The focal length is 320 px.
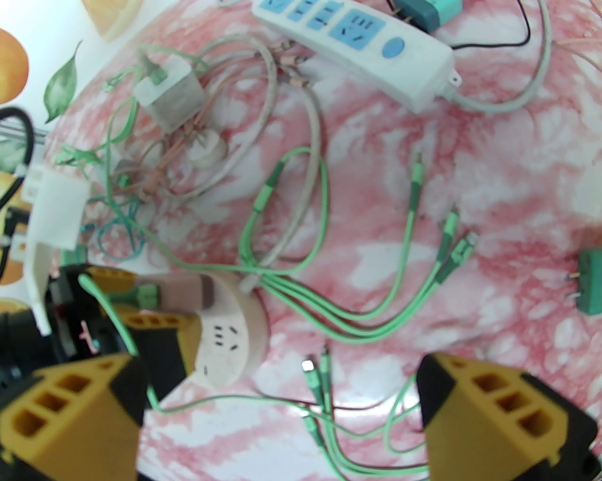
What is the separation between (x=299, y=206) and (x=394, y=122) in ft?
0.300

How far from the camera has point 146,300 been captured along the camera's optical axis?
19.2 cm

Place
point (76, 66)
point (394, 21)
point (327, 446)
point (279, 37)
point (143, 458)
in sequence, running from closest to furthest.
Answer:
point (394, 21), point (327, 446), point (279, 37), point (143, 458), point (76, 66)

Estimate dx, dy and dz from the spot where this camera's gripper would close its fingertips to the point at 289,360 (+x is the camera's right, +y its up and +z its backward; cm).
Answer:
(0.3, -5.2, -13.6)

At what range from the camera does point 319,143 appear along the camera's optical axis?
0.225 m

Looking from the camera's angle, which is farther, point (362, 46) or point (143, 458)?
point (143, 458)

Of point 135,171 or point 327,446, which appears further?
point 135,171

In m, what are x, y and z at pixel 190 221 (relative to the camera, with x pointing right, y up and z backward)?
(-0.086, 0.006, -0.285)

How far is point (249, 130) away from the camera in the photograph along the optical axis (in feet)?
0.851

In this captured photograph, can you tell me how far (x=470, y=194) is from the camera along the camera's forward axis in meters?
0.172

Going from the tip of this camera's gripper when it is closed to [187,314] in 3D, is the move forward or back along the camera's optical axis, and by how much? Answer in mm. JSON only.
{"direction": "forward", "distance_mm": 103}

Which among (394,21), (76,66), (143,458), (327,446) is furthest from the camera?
(76,66)

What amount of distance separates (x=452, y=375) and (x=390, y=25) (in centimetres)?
21.2

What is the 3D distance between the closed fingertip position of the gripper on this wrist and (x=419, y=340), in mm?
129

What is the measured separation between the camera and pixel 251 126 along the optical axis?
0.848 feet

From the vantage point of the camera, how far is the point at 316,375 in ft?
0.686

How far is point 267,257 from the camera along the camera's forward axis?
0.788 ft

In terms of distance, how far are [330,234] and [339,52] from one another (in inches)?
5.12

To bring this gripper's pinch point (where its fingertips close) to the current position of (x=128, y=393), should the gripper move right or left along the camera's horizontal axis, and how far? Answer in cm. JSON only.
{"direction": "left", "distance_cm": 5.1}

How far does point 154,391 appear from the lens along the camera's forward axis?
0.490 feet

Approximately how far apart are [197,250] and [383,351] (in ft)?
0.592

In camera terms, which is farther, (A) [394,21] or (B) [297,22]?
(B) [297,22]

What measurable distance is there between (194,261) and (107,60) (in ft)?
1.601

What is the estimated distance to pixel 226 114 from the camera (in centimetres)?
27.4

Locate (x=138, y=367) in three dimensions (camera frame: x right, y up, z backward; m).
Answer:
(-0.048, -0.046, -0.088)

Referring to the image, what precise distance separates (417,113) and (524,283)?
0.135 meters

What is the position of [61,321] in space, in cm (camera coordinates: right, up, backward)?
(-12.9, -5.5, -14.1)
